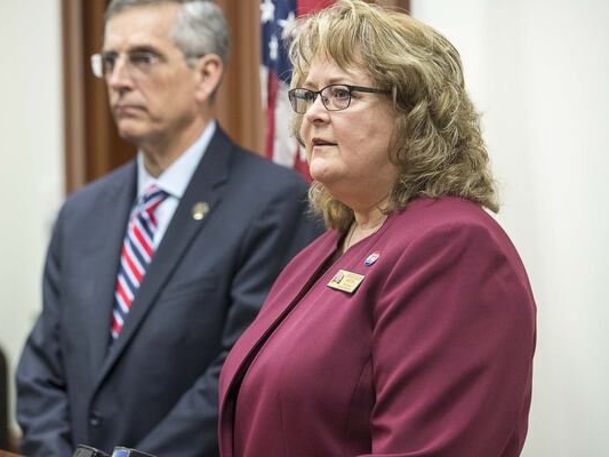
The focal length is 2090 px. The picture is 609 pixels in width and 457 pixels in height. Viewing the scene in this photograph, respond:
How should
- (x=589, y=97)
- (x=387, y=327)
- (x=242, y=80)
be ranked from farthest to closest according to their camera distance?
(x=242, y=80)
(x=589, y=97)
(x=387, y=327)

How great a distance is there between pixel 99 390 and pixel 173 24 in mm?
1257

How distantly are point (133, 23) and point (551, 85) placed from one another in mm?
1511

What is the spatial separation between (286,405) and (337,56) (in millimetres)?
703

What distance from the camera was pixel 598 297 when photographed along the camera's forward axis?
5354 mm

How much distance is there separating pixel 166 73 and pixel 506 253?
2.87 m

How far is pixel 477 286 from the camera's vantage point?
3.55 meters

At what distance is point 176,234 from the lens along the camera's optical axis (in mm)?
5927

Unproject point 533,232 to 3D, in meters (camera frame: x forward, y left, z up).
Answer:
(5.65, -0.62, -0.01)

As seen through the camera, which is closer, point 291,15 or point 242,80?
point 291,15

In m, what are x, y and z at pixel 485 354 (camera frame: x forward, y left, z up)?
(3.50, -0.30, -0.21)

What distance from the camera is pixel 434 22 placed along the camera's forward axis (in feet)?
19.9

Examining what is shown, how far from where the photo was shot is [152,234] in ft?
20.3

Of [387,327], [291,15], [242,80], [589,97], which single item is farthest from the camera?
[242,80]

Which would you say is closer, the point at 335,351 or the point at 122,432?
the point at 335,351

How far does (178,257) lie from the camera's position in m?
5.84

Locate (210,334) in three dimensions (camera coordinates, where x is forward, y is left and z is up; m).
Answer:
(5.67, 0.25, -0.29)

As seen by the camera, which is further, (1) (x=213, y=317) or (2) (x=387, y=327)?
(1) (x=213, y=317)

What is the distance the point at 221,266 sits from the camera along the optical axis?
5.72 meters

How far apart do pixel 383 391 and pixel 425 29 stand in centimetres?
85

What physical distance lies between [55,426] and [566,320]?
4.91ft

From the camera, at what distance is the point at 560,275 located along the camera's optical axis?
18.1ft

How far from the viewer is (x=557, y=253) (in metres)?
5.53
